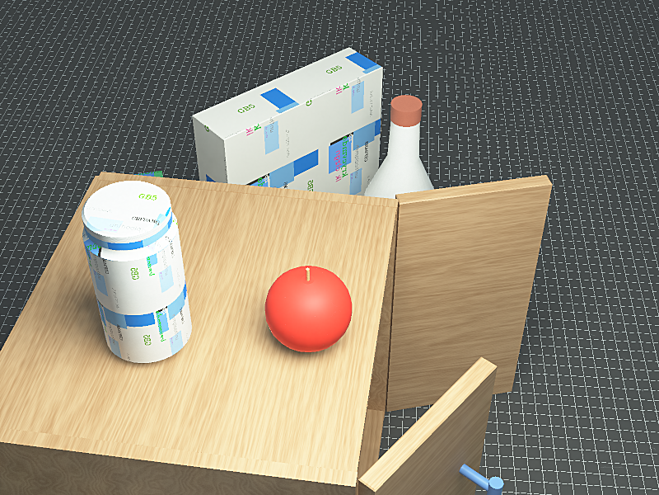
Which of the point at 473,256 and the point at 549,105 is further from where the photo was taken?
the point at 549,105

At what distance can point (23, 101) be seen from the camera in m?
1.467

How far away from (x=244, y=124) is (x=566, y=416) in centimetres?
45.8

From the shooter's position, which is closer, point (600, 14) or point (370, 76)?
point (370, 76)

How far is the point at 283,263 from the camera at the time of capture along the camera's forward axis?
769mm

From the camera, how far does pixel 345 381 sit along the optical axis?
677 mm

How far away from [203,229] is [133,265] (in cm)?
18.4

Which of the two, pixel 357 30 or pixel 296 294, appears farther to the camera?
pixel 357 30

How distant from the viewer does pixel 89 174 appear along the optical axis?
133.0 cm

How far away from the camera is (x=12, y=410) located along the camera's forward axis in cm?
65.8

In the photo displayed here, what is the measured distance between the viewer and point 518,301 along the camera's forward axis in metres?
0.942

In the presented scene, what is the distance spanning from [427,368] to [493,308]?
98mm

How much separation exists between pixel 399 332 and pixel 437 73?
701 mm

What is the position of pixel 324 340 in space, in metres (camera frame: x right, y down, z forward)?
(-0.003, 0.065, 0.670)

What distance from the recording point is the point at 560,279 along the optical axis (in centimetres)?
117.2

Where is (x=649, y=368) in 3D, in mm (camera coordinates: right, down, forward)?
(358, 135, 1065)

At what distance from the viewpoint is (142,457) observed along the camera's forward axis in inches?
24.74
